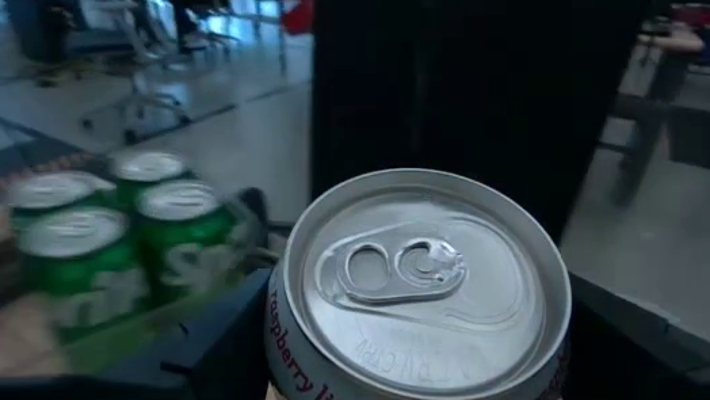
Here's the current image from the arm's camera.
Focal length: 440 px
From where the picture was taken, the spot at pixel column 530, row 63 is about 1.13 m away.
From the camera's viewpoint, the farther of the spot at pixel column 613, row 267 and the spot at pixel column 256, row 107 is the spot at pixel column 256, row 107.
Between the spot at pixel column 526, row 76 and the spot at pixel column 136, row 182, the object deeper in the scene is the spot at pixel column 526, row 76.
The depth of the spot at pixel column 133, row 77 is 3.45 m.
The spot at pixel column 119, row 14 is at a depth of 3.16 m.
